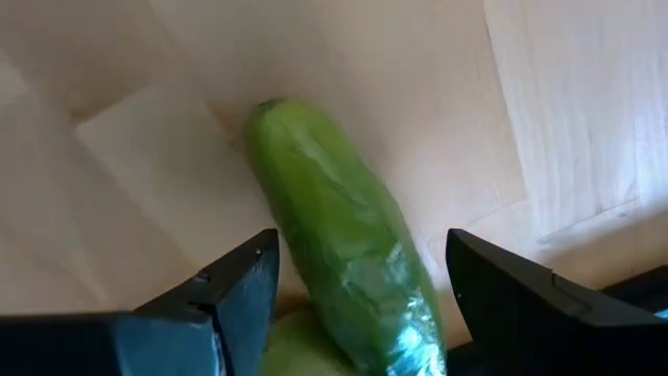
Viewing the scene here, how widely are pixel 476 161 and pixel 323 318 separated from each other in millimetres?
82

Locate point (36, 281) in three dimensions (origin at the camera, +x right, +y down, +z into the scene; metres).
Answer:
(-0.122, 0.039, 0.138)

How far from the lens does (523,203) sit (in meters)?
0.142

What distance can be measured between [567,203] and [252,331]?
140mm

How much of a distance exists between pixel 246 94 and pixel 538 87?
0.103 meters

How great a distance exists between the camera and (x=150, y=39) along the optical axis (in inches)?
4.06

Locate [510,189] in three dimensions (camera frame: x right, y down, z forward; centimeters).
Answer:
(7.3, 0.1, 13.9)

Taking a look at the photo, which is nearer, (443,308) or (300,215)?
(300,215)

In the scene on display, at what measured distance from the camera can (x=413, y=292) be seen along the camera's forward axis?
0.114m

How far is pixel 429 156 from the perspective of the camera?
12.9cm

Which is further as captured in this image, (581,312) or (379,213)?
(379,213)

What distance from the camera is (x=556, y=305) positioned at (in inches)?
2.41

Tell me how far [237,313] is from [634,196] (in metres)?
0.171

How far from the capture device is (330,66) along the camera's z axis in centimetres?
11.1

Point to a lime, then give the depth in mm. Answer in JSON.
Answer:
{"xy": [297, 350], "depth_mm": 136}

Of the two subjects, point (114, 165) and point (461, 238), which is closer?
point (461, 238)

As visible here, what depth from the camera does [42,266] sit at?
13.5 cm

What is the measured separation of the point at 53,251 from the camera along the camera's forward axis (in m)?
0.132
